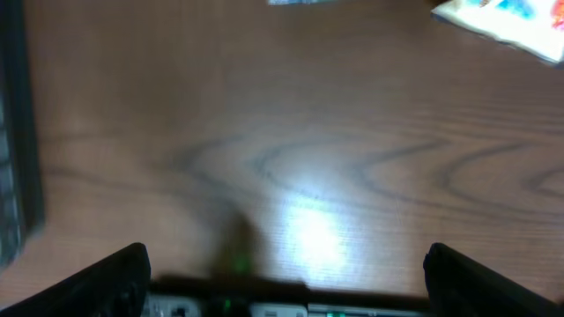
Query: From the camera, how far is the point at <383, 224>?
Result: 338 millimeters.
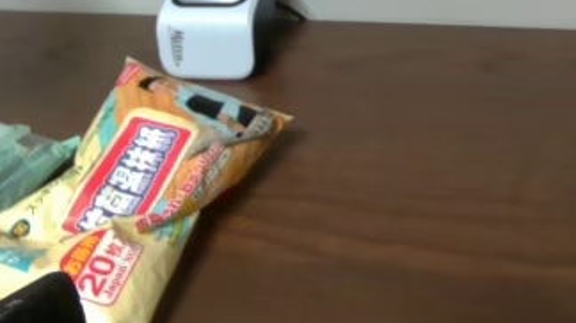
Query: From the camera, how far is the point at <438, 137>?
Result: 417 millimeters.
